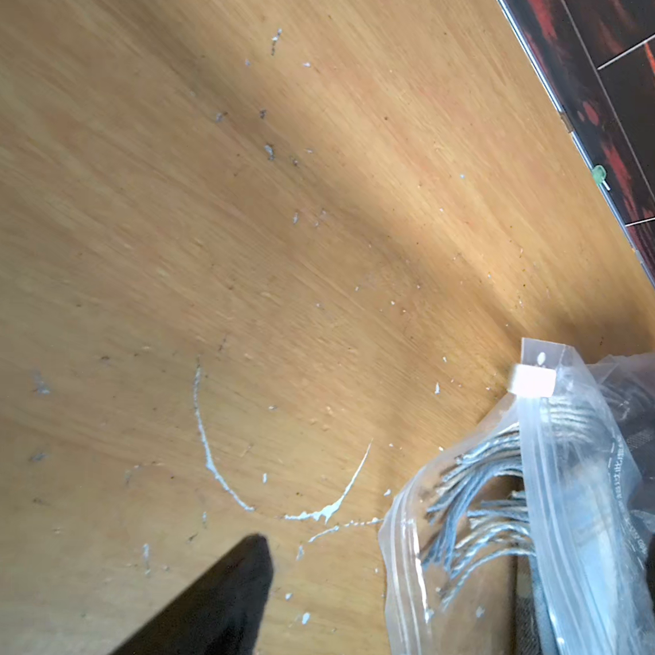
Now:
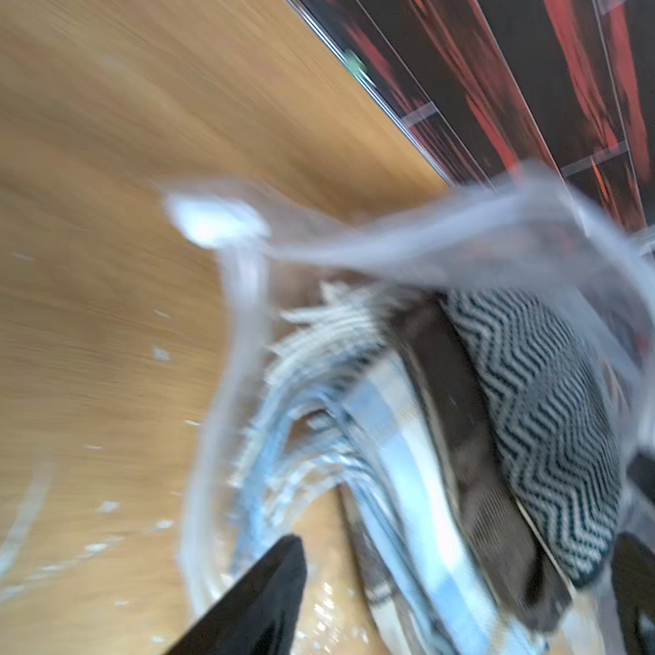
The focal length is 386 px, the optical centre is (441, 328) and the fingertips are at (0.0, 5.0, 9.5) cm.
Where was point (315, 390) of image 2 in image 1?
[532, 465]
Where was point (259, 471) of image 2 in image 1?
[461, 498]
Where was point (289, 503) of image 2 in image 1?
[483, 545]
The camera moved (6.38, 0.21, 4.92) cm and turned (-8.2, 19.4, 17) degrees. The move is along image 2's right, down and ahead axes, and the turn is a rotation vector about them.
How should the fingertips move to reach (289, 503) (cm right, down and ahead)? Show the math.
In image 1: (483, 545)
Lens distortion: small
With the camera's turn undone = (483, 545) rotated by (8.2, -19.4, -17) degrees = (404, 476)
Shift in x = 404 - 289 = 115 px
Pixels from centre = 404 - 441 = -37 px
Depth = (focal length × move right - pixels from centre × move ahead) / shift = (386 × 6.38 - (-37) × 4.92) / 115 = (2462.68 - (-182.04)) / 115 = 2644.72 / 115 = 23.0 cm
Right of the camera ≈ -9.1 cm
Down from the camera ≈ 9.8 cm
Offset = (right, down, depth) - fingertips = (-9.1, 9.8, 23.0) - (0.0, 5.0, 9.5) = (-9.1, 4.8, 13.5) cm
If I closed now, would that point be between the fingertips? no
